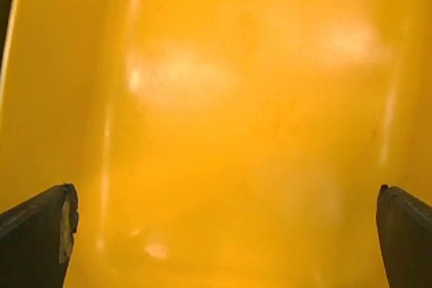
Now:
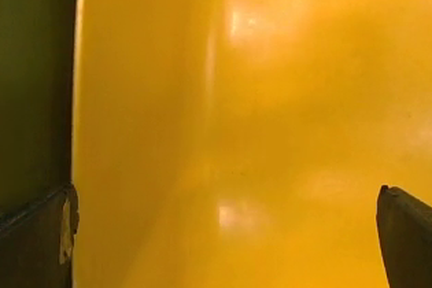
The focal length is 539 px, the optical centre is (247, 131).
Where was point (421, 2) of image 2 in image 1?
[292, 5]
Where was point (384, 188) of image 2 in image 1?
on the gripper
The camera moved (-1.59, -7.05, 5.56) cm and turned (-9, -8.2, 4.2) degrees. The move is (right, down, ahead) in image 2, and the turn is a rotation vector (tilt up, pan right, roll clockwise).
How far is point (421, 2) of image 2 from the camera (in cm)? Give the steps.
In image 1: (292, 5)
Lens distortion: small
Corrected for the turn = (292, 5) rotated by (9, 8.2, -4.2) degrees = (362, -99)
Disparity in y = -99 - 2 = -101 px
Pixels from centre = -99 - 131 = -230 px
Depth = (focal length × move down - pixels from centre × move ahead) / disparity = (539 × (-7.05) - (-230) × 5.56) / (-101) = (-3799.95 - (-1278.8)) / (-101) = -2521.15 / (-101) = 25.0 cm
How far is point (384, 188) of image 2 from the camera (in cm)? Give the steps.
In image 1: it moves with the camera, so can't triangulate
Depth ≈ 15.0 cm
